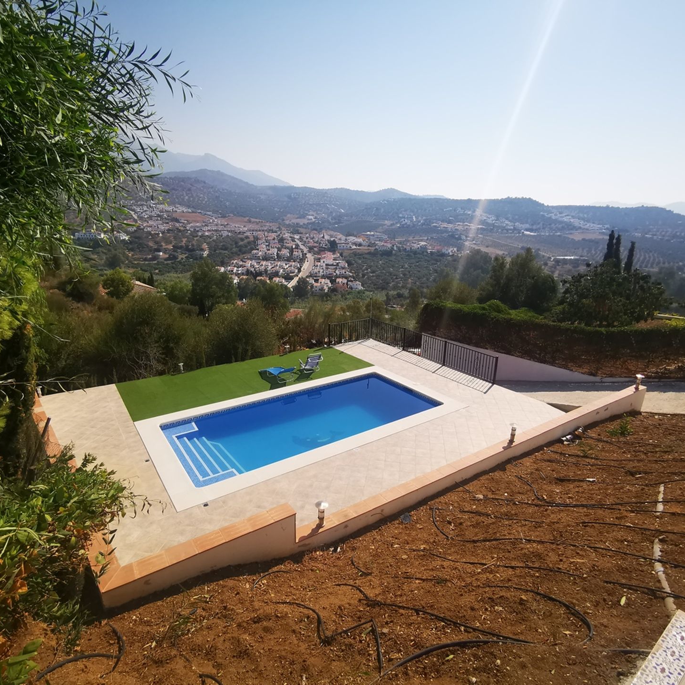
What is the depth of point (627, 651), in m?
2.900
